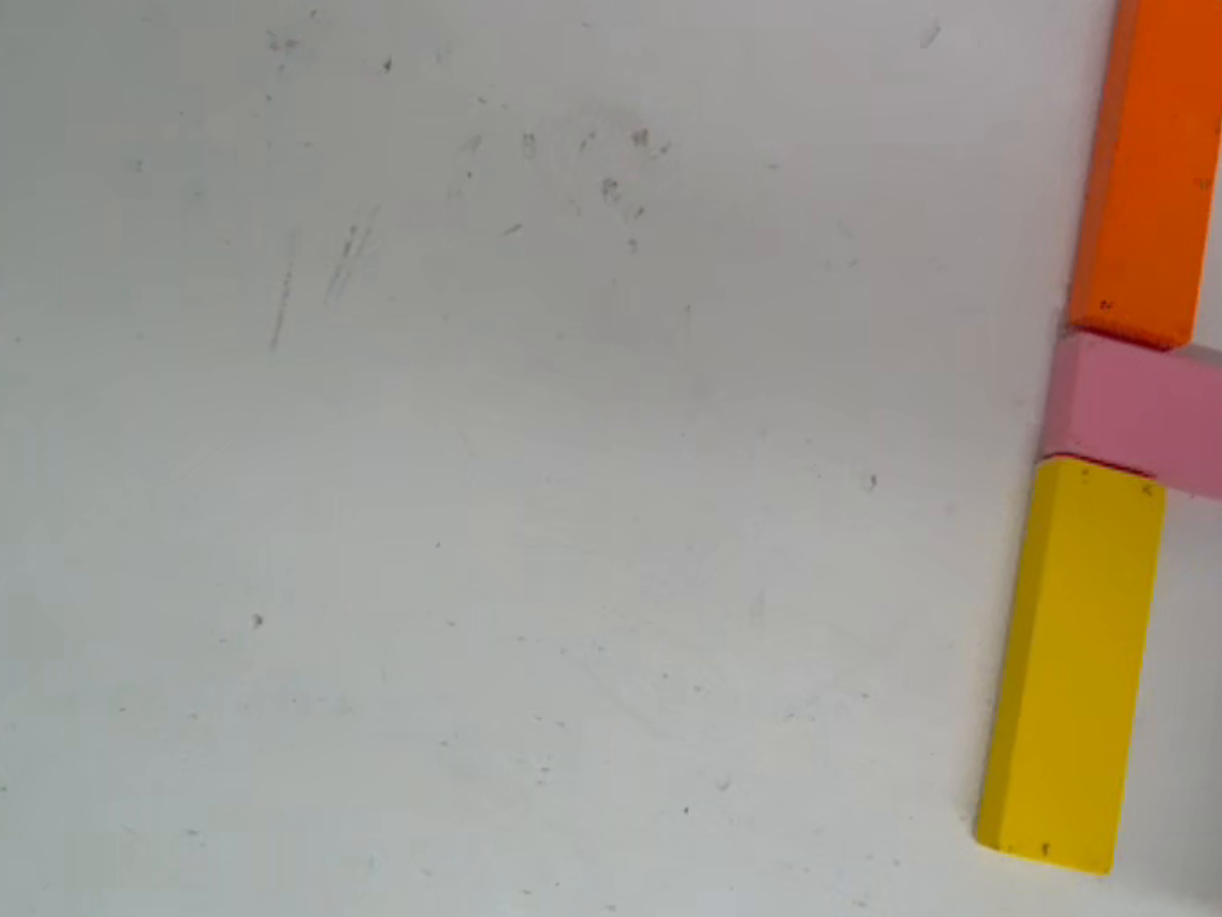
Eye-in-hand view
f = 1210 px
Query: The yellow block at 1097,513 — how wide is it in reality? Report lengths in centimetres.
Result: 3.3 cm.
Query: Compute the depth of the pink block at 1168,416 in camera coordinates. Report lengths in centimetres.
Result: 29.7 cm.
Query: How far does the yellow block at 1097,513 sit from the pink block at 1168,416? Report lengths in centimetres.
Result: 3.0 cm.
